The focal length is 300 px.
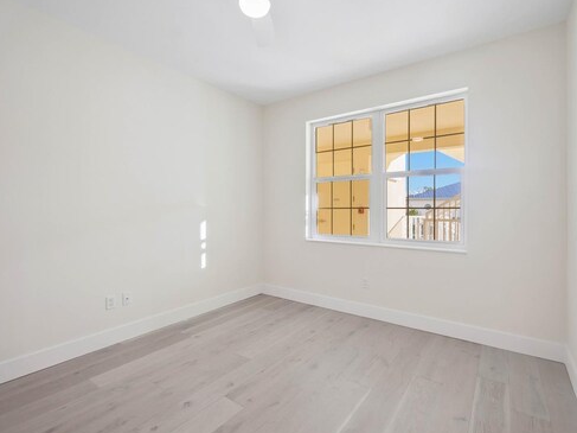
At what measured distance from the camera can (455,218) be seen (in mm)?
2904

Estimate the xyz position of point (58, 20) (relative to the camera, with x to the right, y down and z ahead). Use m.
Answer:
(-1.77, -1.51, 2.33)

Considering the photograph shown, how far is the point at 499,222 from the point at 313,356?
1.91 metres

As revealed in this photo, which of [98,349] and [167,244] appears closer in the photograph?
[98,349]

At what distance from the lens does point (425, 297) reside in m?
2.92

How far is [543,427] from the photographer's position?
1.65 m

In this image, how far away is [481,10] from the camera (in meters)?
2.14

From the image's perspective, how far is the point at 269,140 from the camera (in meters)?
4.23

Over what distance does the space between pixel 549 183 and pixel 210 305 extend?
3.43 meters

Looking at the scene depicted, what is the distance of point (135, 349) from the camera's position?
8.60ft

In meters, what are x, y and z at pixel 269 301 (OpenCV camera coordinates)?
(-0.24, 1.08, 3.89)

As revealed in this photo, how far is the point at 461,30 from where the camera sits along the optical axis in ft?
7.81

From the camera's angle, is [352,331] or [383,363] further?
[352,331]

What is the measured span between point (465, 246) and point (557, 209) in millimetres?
732

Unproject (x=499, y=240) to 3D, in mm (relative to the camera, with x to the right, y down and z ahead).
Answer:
(1785, 198, 2544)

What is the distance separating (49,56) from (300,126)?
2.54 metres

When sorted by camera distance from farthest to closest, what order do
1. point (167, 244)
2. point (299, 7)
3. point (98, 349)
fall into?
point (167, 244), point (98, 349), point (299, 7)

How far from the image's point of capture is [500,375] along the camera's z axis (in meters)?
2.15

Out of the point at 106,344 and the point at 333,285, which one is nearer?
the point at 106,344

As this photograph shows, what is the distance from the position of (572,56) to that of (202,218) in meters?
3.50

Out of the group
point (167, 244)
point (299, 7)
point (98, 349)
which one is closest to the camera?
point (299, 7)

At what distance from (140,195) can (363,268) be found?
241 cm

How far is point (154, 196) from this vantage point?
3.03 metres
